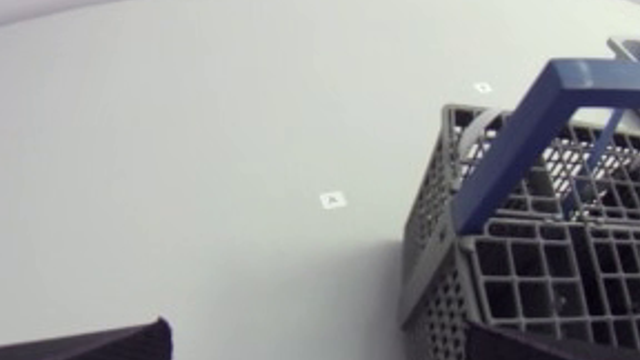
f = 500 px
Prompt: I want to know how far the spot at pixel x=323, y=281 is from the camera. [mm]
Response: 335 mm.

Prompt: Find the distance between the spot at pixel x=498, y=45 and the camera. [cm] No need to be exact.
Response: 58 cm.

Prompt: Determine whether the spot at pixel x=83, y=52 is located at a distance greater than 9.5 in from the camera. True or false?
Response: True.

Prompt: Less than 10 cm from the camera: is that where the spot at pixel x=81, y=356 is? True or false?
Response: True.

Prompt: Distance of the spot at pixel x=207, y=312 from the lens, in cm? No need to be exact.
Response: 31 cm.

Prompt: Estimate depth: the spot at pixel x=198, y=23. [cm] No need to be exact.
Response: 54 cm.

